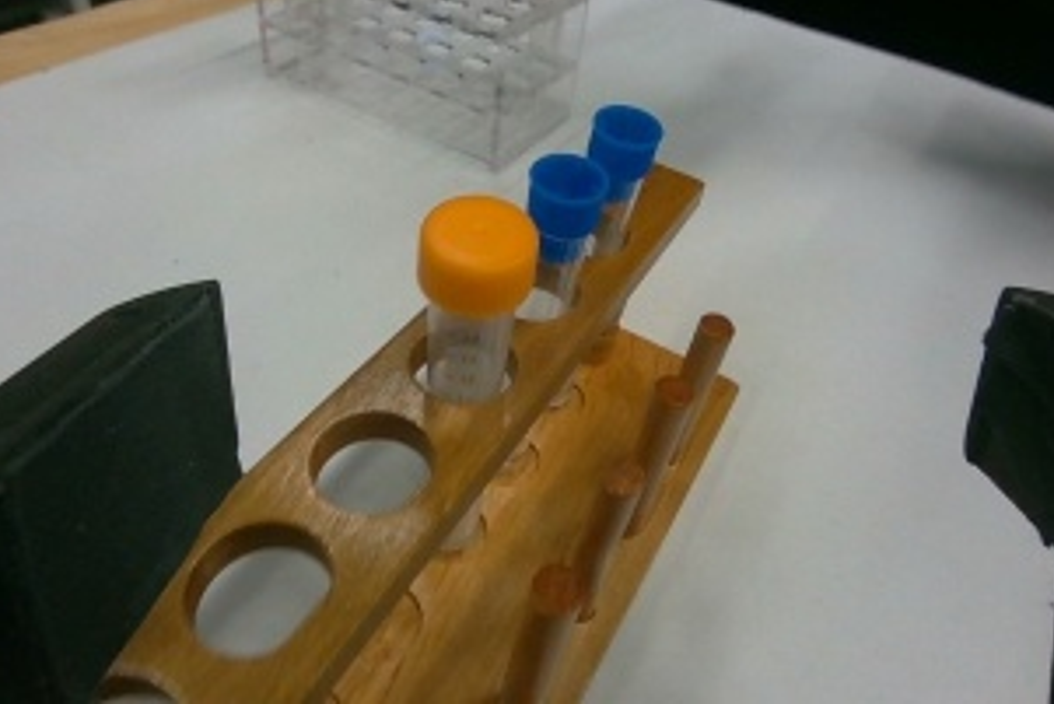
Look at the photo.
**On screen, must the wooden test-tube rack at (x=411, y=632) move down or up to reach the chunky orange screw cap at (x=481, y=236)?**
Up.

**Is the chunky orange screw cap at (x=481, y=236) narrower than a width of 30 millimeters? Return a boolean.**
True

